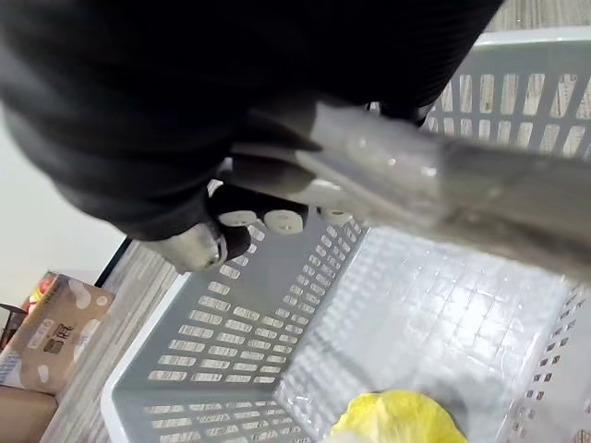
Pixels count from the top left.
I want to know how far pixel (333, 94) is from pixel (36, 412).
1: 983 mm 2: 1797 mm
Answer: 2: 1797 mm
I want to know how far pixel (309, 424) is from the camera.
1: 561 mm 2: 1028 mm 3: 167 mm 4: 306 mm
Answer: 4: 306 mm
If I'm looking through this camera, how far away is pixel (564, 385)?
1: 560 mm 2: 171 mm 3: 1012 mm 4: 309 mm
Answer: 2: 171 mm
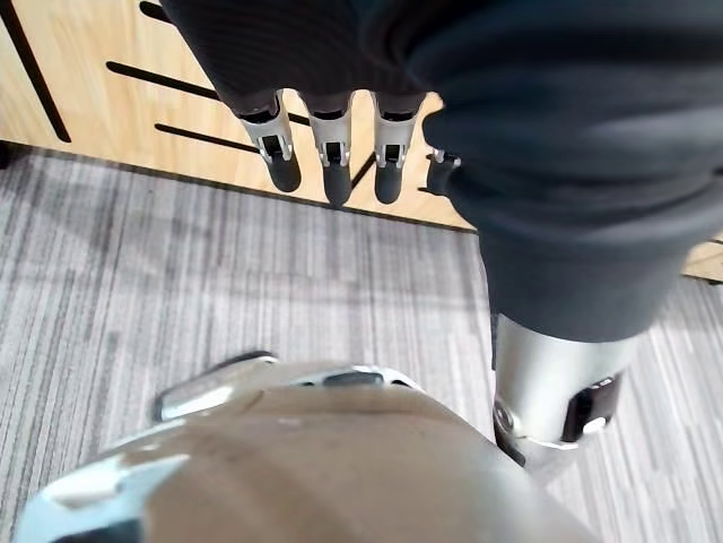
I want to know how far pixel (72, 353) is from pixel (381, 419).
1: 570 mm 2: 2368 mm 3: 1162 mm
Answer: 1: 570 mm
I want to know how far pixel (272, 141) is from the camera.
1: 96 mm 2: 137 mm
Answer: 2: 137 mm
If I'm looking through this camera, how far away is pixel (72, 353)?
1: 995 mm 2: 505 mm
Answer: 2: 505 mm
